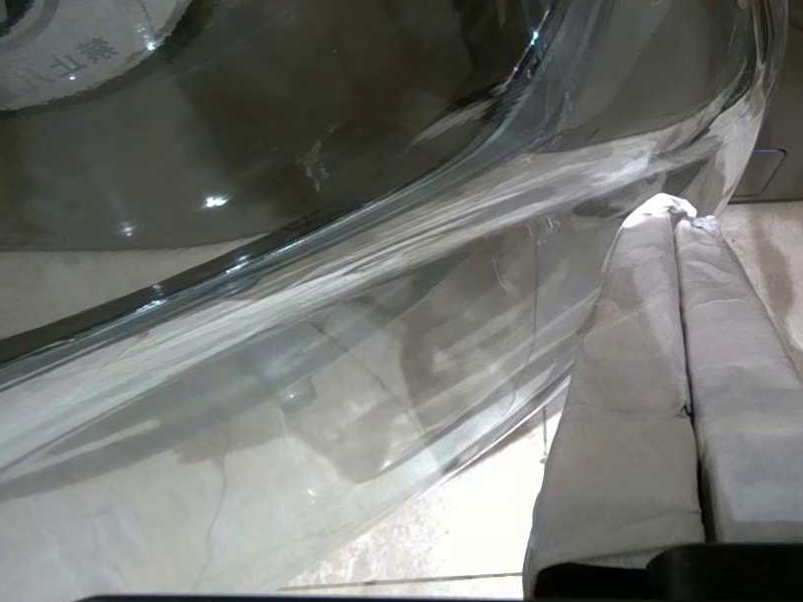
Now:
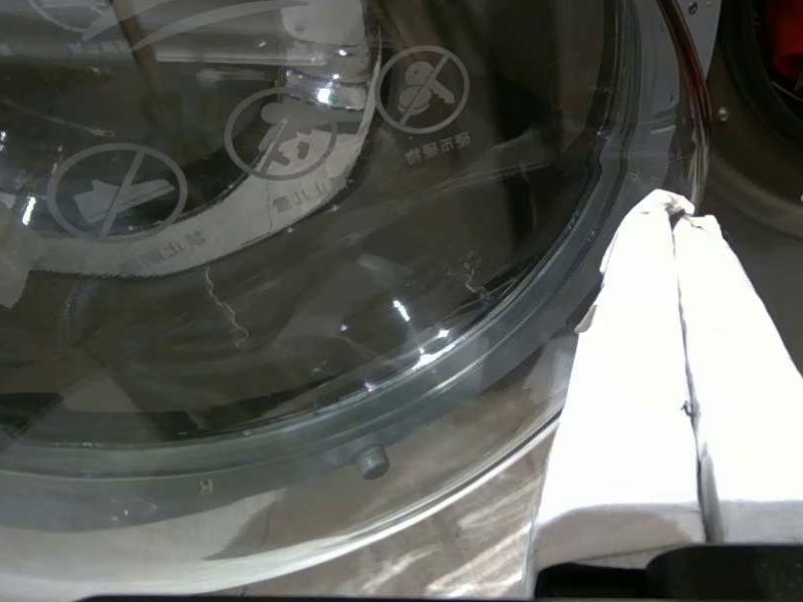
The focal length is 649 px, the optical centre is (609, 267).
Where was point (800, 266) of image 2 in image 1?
out of view
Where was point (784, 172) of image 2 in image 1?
out of view
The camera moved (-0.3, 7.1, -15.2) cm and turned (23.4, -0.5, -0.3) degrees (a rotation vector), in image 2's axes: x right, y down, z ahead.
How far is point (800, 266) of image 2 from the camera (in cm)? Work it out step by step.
Match in image 1: out of view, so can't triangulate
Depth by eye ≈ 69.9 cm
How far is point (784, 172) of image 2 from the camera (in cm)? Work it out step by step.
Match in image 1: out of view, so can't triangulate
Depth by eye ≈ 63.6 cm
